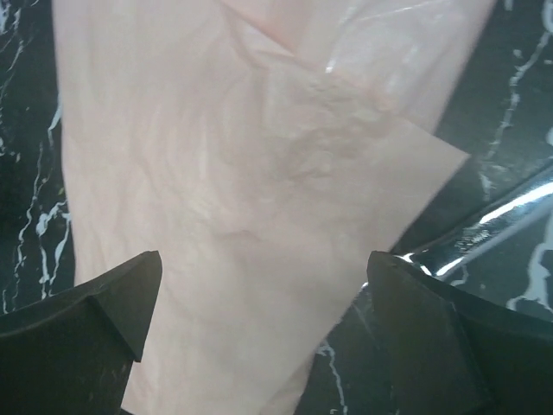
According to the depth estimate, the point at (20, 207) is thirty-three centimetres from the camera.
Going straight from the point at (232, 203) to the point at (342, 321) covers ten centimetres.
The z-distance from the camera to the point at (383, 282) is thirteen centimetres.
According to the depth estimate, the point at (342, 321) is twenty-three centimetres from the camera.
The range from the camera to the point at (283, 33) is twenty centimetres.
